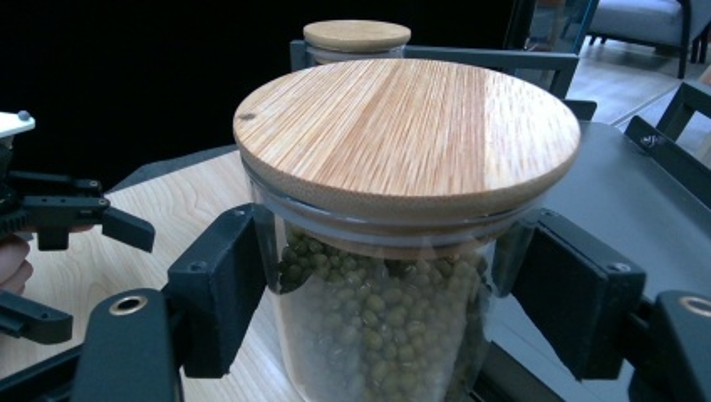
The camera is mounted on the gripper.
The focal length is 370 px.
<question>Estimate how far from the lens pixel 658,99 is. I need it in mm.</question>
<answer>2208mm</answer>
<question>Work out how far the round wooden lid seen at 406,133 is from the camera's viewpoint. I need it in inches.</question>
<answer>2.6in</answer>
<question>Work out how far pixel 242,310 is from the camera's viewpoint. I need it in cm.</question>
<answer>7.9cm</answer>
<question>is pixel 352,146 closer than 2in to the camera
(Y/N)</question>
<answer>N</answer>
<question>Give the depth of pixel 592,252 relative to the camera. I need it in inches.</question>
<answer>2.8in</answer>
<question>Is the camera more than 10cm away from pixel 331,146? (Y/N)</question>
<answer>N</answer>
